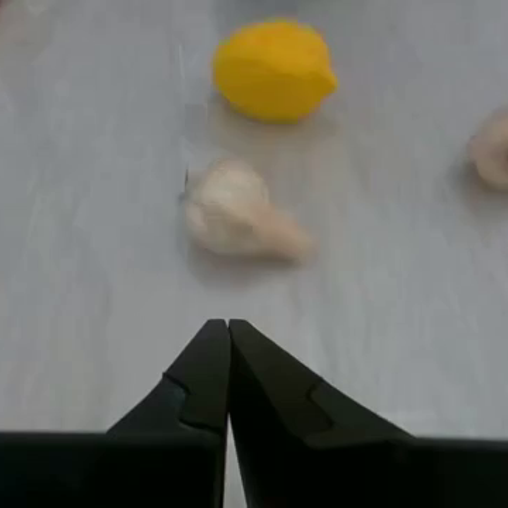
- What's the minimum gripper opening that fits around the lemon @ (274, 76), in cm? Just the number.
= 5.7
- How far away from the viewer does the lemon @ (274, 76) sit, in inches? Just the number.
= 9.4
